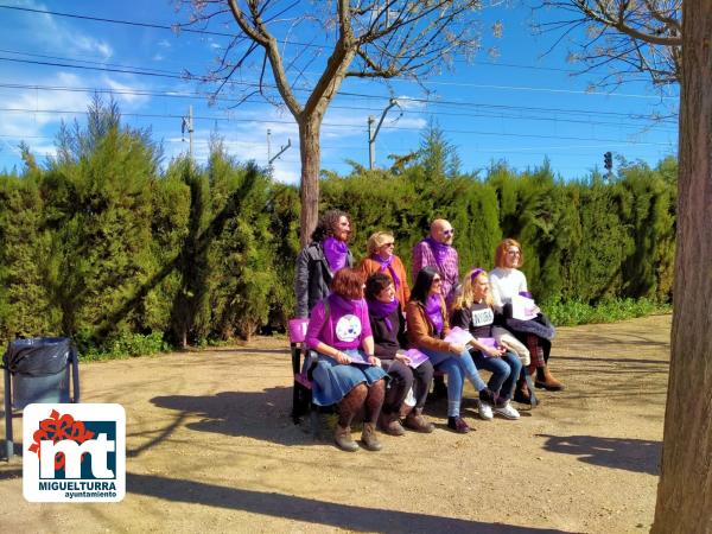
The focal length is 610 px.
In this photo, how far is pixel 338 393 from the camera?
4594 mm

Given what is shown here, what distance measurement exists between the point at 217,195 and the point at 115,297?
6.65 feet

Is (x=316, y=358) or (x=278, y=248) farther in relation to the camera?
(x=278, y=248)

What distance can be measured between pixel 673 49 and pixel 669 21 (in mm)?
2253

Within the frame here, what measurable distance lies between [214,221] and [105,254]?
5.17 ft

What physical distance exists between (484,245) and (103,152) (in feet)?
21.4

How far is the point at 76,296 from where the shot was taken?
7.96 metres

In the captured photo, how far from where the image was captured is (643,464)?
4.31 metres

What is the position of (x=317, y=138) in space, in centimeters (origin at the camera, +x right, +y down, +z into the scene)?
(-53, -177, 834)

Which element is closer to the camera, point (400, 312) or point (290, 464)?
point (290, 464)

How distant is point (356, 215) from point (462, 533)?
22.8 feet

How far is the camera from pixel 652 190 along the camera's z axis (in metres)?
13.0

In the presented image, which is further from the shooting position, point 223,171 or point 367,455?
point 223,171

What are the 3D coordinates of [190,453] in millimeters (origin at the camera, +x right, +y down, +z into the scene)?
(-1213, 1369, 4453)

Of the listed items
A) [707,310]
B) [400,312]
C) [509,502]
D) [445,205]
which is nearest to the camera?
[707,310]

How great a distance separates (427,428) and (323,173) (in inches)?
318

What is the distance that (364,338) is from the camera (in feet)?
15.9

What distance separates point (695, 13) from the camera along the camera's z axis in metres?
2.50

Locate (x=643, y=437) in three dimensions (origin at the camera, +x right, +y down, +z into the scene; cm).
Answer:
(234, 138, 493)

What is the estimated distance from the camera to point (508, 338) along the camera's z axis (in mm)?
5707

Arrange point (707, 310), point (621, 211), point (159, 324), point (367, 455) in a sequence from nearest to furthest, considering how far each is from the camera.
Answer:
point (707, 310) < point (367, 455) < point (159, 324) < point (621, 211)

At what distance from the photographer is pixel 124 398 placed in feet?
19.7

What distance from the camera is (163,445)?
4617 millimetres
